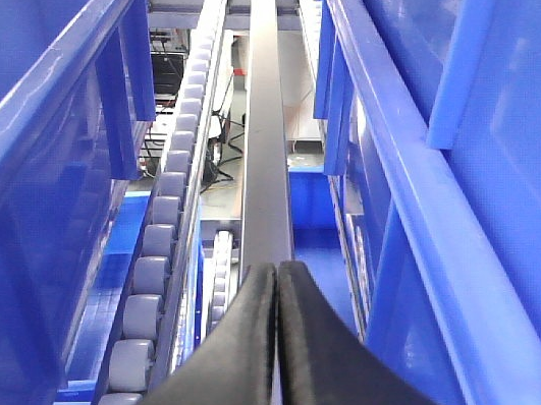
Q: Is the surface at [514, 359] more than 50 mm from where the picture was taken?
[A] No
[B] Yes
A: B
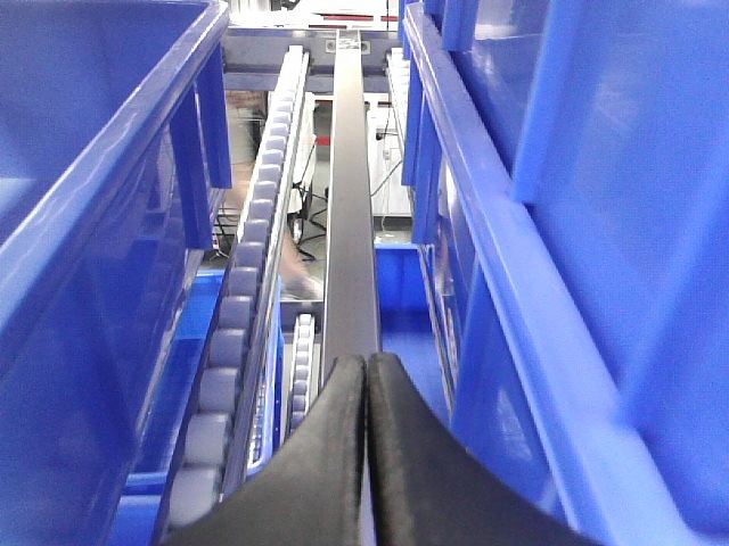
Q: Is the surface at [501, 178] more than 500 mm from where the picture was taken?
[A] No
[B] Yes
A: A
